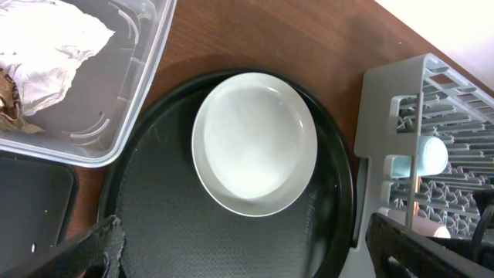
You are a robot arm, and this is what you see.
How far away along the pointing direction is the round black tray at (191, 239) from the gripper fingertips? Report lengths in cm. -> About 14.6 centimeters.
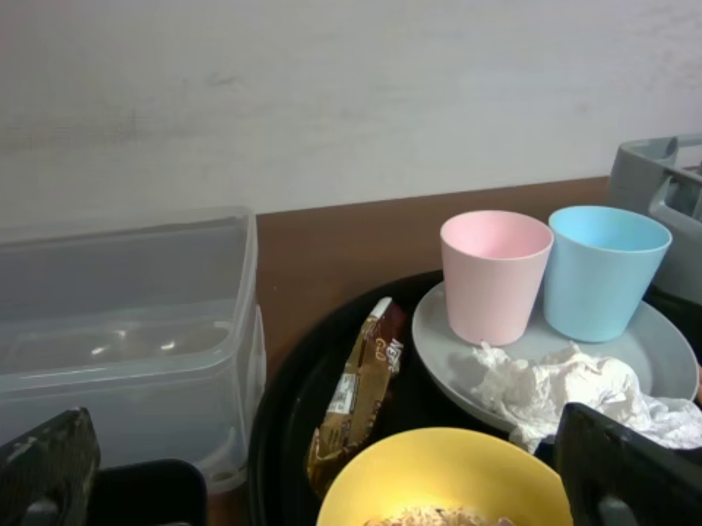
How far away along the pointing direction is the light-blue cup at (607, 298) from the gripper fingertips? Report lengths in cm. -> About 20.7 centimeters.
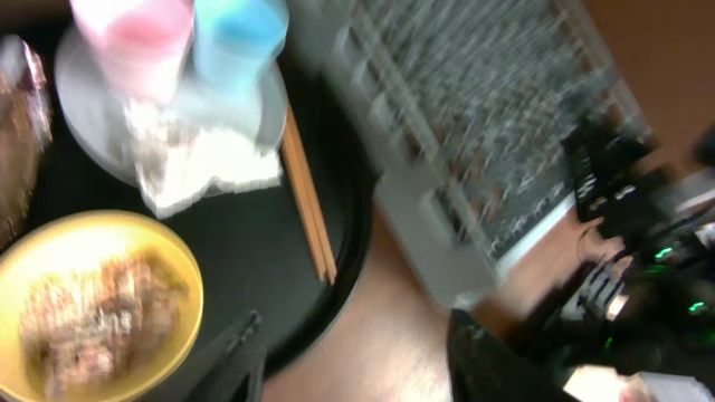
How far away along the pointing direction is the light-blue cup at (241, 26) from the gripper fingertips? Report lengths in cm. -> About 29.4 centimeters.
